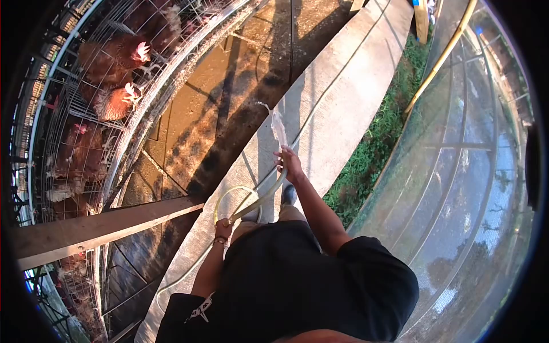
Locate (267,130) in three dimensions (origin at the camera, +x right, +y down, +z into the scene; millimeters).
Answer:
(-16, -283, 1371)

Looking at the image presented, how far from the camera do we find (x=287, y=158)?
0.619 metres

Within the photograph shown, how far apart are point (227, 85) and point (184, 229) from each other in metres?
1.836

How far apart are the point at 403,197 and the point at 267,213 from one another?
6.904 ft

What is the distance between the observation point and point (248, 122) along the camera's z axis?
1.851 metres

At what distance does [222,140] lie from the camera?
1.898 meters

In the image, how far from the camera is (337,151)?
138.8 centimetres

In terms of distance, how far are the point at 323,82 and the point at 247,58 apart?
44.59 inches

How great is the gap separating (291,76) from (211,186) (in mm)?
1470

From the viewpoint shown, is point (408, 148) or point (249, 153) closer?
point (249, 153)

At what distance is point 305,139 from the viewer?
139.5 centimetres

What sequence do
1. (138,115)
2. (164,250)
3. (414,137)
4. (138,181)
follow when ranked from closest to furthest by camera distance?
(138,115) → (414,137) → (164,250) → (138,181)

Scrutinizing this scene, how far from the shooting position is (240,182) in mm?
1393

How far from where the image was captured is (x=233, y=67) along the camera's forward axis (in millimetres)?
1992

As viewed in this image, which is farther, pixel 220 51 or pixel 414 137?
pixel 220 51

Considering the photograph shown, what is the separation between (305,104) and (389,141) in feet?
4.701

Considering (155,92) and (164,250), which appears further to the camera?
(164,250)

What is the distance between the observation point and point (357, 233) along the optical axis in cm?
154.7

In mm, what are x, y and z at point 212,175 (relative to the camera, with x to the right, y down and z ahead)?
(-618, 101, 1856)

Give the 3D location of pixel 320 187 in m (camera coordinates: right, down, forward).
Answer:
(0.424, 0.178, 1.408)

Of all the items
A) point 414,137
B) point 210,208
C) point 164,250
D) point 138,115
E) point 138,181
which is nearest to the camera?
point 138,115

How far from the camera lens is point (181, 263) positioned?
1437 millimetres

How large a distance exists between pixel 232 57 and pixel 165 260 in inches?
115.06
